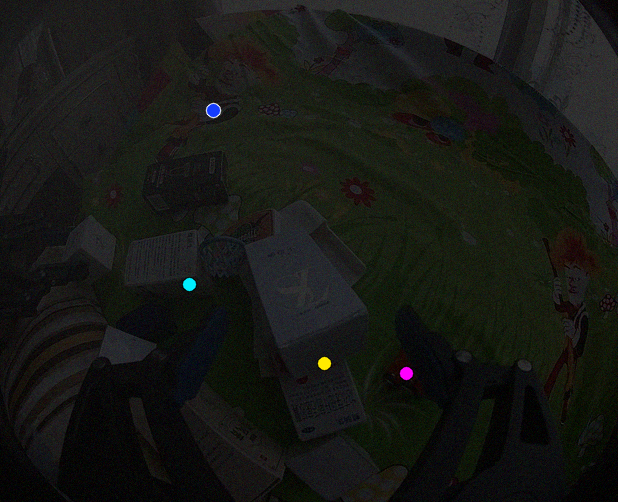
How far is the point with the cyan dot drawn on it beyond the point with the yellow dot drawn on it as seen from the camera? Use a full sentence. The additional distance from the camera to the point with the cyan dot drawn on it, beyond the point with the yellow dot drawn on it, is 51 mm.
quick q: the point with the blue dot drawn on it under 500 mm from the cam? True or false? true
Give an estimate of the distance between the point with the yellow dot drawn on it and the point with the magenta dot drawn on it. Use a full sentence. The distance separating the point with the yellow dot drawn on it and the point with the magenta dot drawn on it is roughly 60 mm.
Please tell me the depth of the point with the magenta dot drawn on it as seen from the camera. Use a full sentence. From the lens, the point with the magenta dot drawn on it is about 122 mm away.
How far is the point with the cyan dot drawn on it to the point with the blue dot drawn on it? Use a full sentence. Measured point to point, the point with the cyan dot drawn on it and the point with the blue dot drawn on it are 276 mm apart.
